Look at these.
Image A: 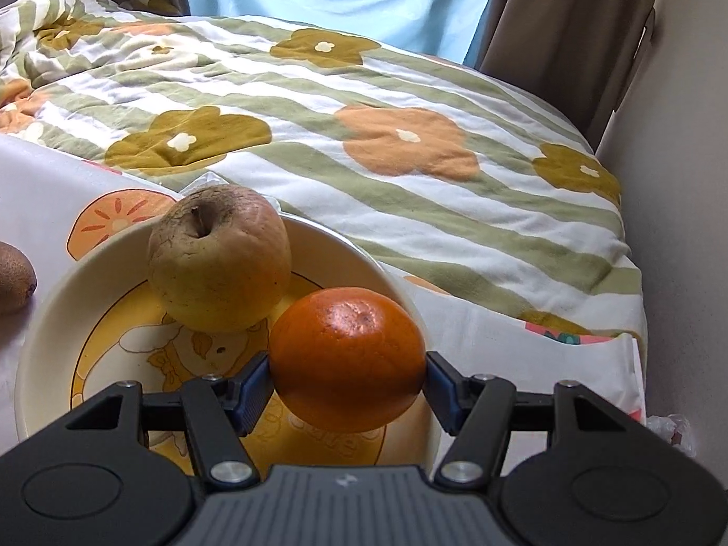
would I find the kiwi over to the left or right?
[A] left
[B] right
[A]
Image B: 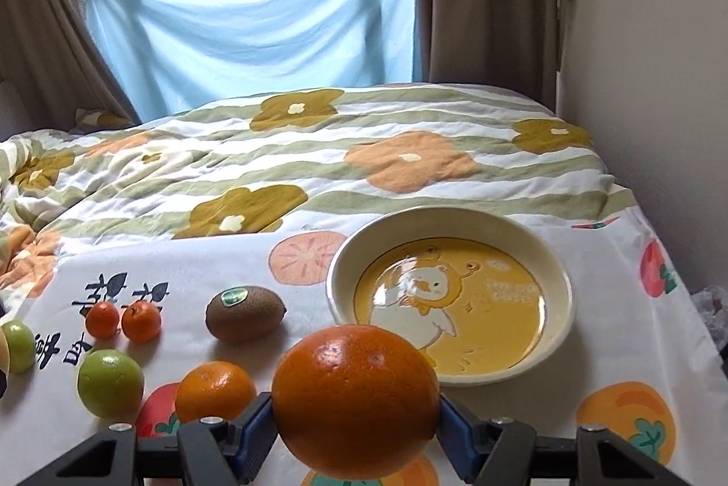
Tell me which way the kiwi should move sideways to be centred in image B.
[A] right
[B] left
[A]
